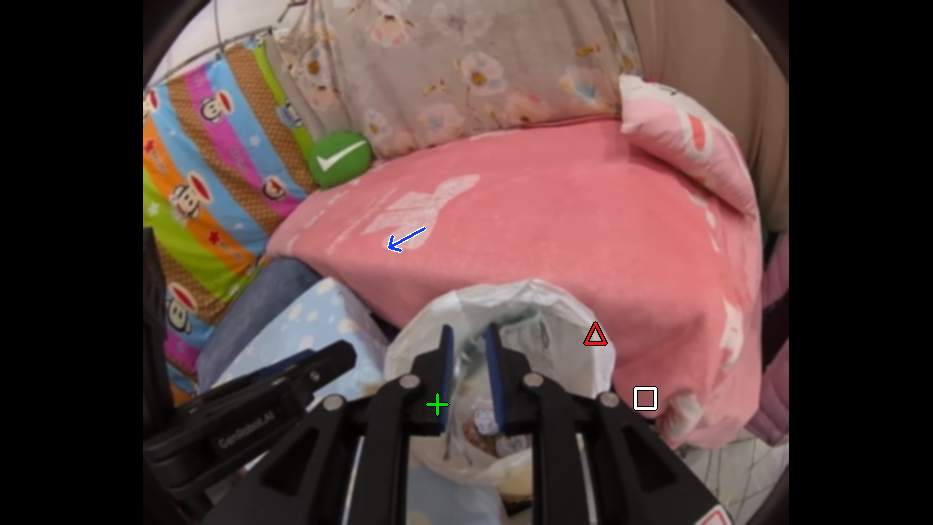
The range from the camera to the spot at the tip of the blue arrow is 46 cm.
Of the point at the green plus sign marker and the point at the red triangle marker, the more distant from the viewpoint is the point at the red triangle marker.
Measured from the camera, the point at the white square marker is 26 cm away.
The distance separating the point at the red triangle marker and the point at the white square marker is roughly 18 cm.
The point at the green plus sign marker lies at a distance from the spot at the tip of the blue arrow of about 42 cm.
